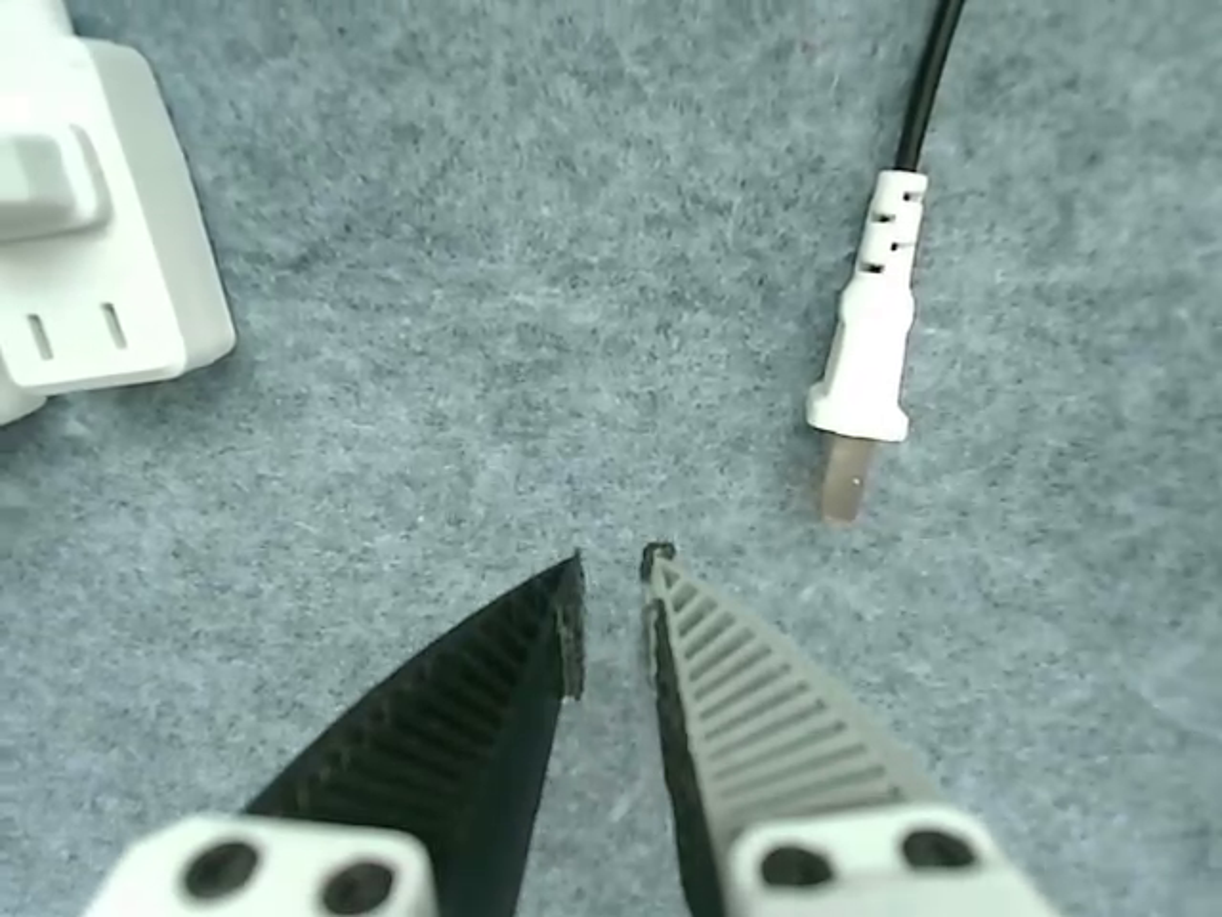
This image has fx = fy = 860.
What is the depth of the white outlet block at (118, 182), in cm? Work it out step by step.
True size ≈ 4.9 cm
Opposite edges: (118, 46), (118, 384)
Apparent size = 384 - 46 = 338 px
Distance from the camera = focal length × true size / apparent size = 860 × 4.9 / 338 = 12.5 cm
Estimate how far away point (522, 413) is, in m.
0.151
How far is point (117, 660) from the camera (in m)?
0.178
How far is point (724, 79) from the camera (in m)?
0.129
